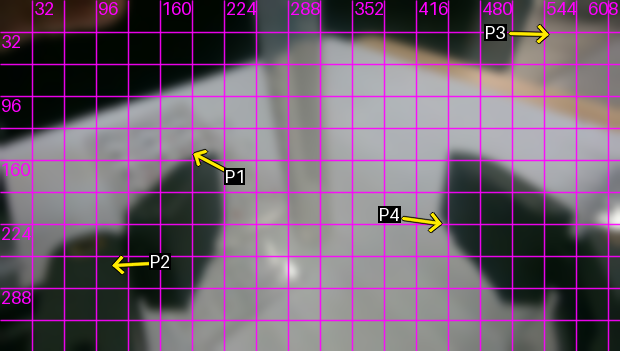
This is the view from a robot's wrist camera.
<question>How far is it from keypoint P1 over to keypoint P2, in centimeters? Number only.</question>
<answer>16.1</answer>
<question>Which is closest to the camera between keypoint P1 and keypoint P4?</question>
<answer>keypoint P1</answer>
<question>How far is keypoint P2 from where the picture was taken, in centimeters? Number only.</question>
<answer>5.9</answer>
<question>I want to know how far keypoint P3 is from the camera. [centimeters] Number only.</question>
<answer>247.0</answer>
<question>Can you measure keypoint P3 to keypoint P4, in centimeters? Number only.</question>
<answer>305.1</answer>
